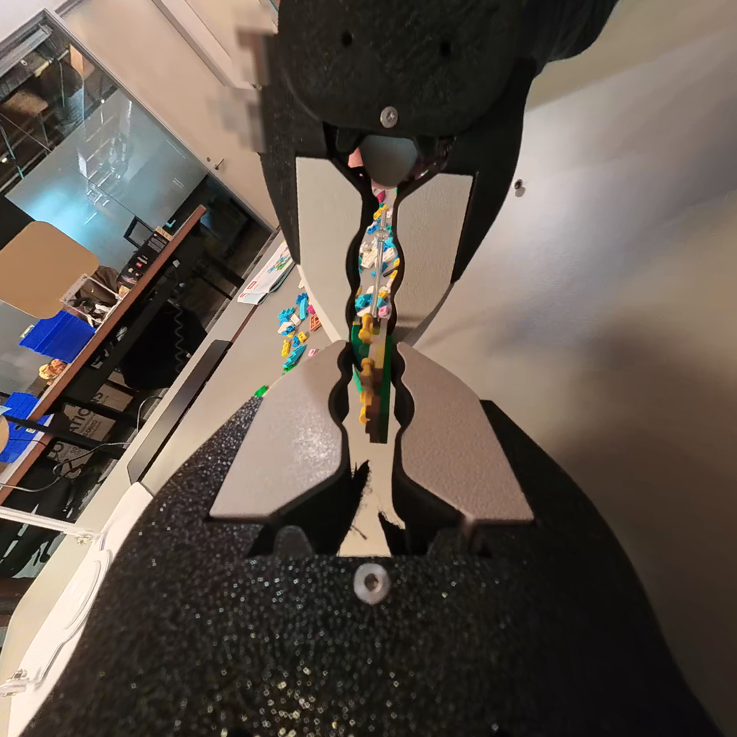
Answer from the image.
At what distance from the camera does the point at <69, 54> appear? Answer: 2759 mm
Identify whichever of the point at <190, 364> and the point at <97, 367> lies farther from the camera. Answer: the point at <97, 367>
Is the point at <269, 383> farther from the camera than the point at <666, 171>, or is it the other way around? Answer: the point at <269, 383>
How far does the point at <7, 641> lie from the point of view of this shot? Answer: 437 mm
